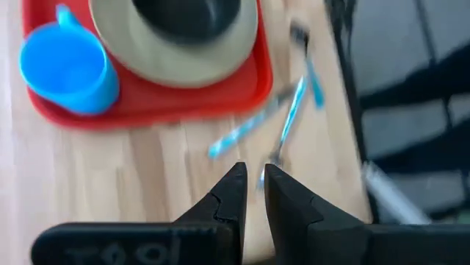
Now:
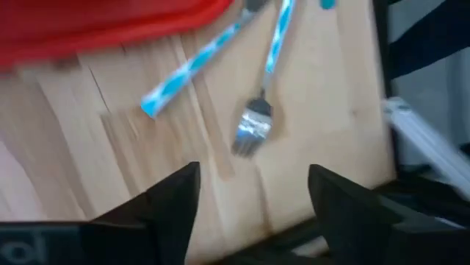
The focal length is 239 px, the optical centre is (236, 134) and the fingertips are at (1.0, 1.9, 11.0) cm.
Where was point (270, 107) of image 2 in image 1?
[281, 160]
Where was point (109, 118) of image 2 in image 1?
[188, 158]
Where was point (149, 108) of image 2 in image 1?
[212, 154]
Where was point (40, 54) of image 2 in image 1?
[163, 119]
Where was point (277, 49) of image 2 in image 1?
[288, 128]
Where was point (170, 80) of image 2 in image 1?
[226, 139]
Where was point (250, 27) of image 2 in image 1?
[273, 115]
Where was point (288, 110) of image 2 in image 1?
[294, 165]
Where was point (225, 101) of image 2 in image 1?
[254, 156]
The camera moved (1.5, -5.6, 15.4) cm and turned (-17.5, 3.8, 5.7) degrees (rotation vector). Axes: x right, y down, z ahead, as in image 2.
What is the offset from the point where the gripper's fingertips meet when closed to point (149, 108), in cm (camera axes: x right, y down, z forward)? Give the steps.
Match in image 1: (212, 154)
Lens distortion: small
Corrected for the turn = (212, 154) rotated by (17.5, -3.8, -5.7) degrees = (194, 83)
Parallax in x = 194 - 149 = 45 px
Pixels from centre = 194 - 236 = -42 px
Depth = (focal length × move right - pixels from centre × move ahead) / parallax = (239 × 1.5 - (-42) × 15.4) / 45 = (358.5 - (-646.8)) / 45 = 1005.3 / 45 = 22.3 cm
Right of the camera = (x - centre x) × depth / focal length = (149 - 236) × 22.3 / 239 = -8.1 cm
Down from the camera = (y - centre y) × depth / focal length = (108 - 134) × 22.3 / 239 = -2.4 cm
Offset = (right, down, depth) - fingertips = (-8.1, -2.4, 22.3) - (1.0, 1.9, 11.0) = (-9.1, -4.3, 11.3) cm
Between the fingers? no
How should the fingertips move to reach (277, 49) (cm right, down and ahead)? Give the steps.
Match in image 1: (288, 128)
Lens distortion: small
Corrected for the turn = (288, 128) rotated by (17.5, -3.8, -5.7) degrees = (269, 48)
Parallax in x = 269 - 277 = -8 px, too small to triangulate
Depth by eye ≈ 26.2 cm
Right of the camera = (x - centre x) × depth / focal length = (277 - 236) × 26.2 / 239 = 4.5 cm
Down from the camera = (y - centre y) × depth / focal length = (49 - 134) × 26.2 / 239 = -9.3 cm
Offset = (right, down, depth) - fingertips = (4.5, -9.3, 26.2) - (1.0, 1.9, 11.0) = (3.5, -11.2, 15.2) cm
Between the fingers? no
